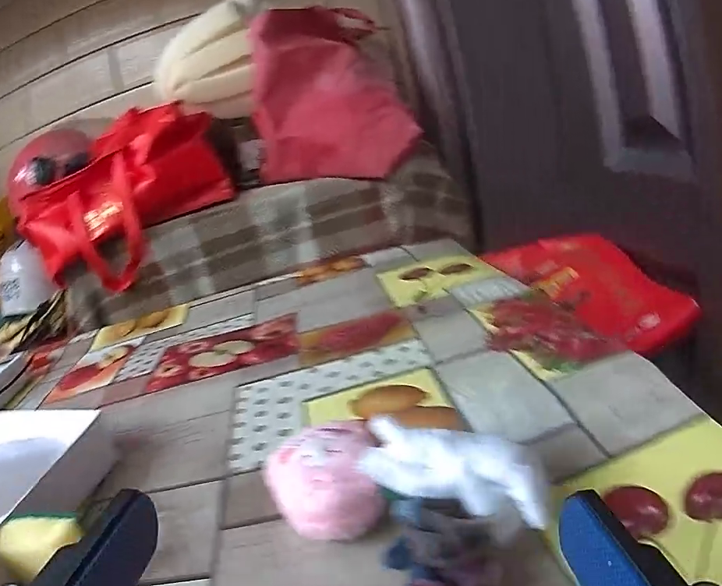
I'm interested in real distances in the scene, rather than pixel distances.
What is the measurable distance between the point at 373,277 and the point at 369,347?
0.194 m

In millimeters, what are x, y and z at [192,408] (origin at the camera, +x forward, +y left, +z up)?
(374, 140, -93)

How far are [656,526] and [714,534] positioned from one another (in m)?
0.029

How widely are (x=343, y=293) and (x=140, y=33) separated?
0.911m

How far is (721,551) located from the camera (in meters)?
0.135

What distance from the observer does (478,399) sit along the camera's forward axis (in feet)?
0.982

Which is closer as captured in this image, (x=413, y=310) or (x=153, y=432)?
(x=153, y=432)

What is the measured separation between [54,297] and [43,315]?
0.187 ft

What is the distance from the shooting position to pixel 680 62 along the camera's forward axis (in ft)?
1.429

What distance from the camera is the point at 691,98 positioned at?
435 millimetres

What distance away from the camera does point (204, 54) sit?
2.496 ft

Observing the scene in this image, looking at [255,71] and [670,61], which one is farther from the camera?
[255,71]

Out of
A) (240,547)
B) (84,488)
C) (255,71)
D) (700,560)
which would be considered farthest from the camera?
(255,71)

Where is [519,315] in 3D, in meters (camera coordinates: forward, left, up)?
(0.400, -0.137, -0.018)

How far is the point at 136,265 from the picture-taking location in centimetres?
73.8

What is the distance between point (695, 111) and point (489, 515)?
1.730ft

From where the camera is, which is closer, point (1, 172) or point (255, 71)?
point (255, 71)

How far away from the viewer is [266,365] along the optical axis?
1.397ft

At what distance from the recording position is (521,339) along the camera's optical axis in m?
0.360

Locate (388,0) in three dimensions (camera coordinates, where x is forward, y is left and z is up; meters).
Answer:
(0.860, -0.057, 0.608)

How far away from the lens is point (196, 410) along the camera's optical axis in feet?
1.219

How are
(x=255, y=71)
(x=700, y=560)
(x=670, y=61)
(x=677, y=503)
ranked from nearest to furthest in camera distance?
(x=700, y=560), (x=677, y=503), (x=670, y=61), (x=255, y=71)

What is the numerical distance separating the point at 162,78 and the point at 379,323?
0.680 meters
